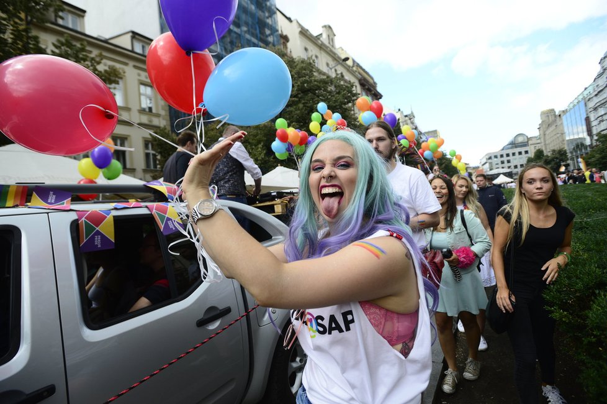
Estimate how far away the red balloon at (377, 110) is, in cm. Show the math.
Edge pixels: (378, 100), (378, 118)
Physical span: about 35.1 cm
Span in the image = 118 - 100 = 18 px
Focal length: about 330 px
Distance = focal length * physical span / span in the image = 330 * 35.1 / 18 = 643.5 cm
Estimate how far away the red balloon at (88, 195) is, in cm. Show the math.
Edge pixels: (87, 178), (87, 201)
Physical span: about 24.5 cm
Span in the image = 201 - 178 = 23 px
Distance = focal length * physical span / span in the image = 330 * 24.5 / 23 = 351.5 cm
